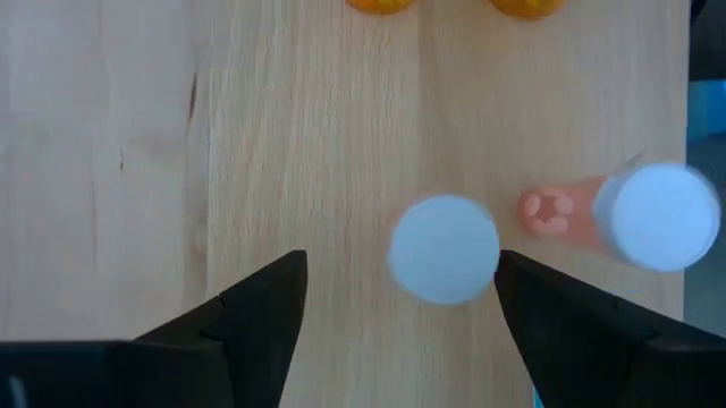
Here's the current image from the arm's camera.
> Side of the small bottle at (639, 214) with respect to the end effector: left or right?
right
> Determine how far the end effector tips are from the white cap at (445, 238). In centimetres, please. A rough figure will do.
3
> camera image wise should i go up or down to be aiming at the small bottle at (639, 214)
up
